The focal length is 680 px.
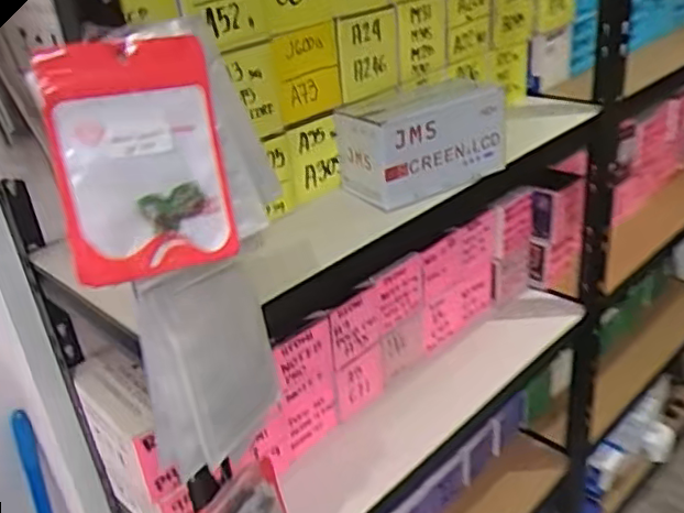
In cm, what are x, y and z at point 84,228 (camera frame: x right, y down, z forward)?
(-15.8, -1.7, 41.4)

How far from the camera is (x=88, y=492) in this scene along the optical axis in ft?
3.02

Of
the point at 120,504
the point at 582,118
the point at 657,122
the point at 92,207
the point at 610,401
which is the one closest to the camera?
the point at 92,207

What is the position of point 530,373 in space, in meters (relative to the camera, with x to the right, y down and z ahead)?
(0.287, 0.178, 1.030)

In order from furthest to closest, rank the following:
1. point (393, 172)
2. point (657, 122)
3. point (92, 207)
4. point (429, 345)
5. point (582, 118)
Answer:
point (657, 122) > point (429, 345) > point (582, 118) > point (393, 172) > point (92, 207)

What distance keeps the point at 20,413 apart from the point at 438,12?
740 mm

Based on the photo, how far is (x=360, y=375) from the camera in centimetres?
93.2

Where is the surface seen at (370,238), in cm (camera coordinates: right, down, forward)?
(2.8, -1.8, 66.9)

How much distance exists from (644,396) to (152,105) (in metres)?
1.35

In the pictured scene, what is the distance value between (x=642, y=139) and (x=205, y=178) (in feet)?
3.76

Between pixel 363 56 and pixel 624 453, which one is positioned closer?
pixel 363 56

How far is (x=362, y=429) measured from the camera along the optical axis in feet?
3.10

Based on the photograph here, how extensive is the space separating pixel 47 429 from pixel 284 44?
58.5 cm

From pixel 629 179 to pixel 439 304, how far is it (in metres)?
0.56

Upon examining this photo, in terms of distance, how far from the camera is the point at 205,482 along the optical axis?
615 mm

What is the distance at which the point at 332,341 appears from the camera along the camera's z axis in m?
0.87

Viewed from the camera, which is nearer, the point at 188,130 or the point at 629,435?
the point at 188,130

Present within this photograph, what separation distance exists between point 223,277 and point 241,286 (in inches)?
1.23

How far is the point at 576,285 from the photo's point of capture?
1.17m

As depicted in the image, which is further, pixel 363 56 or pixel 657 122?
pixel 657 122

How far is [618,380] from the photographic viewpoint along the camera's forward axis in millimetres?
1539

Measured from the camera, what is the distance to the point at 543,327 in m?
1.10

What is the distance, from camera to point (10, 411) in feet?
2.90
